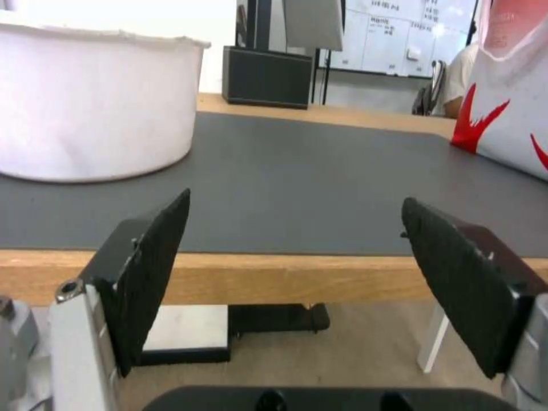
Compute the norm of the vector from the surface at (435, 145) to the surface at (400, 120). around 0.193 m
Report the point-to-point distance between the surface at (33, 138) and the surface at (312, 206). around 0.242 m
how far away is the surface at (400, 120) from the camera in this shot around 0.703 m
checking depth order, the surface at (312, 206) or the surface at (286, 175) nearer the camera? the surface at (312, 206)
Let me know whether the surface at (177, 120) is farther from the camera than 0.16 m. Yes or no? yes
Say the depth of the surface at (435, 145). around 0.526 m
Camera-to-surface at (33, 138) range? around 0.224 m
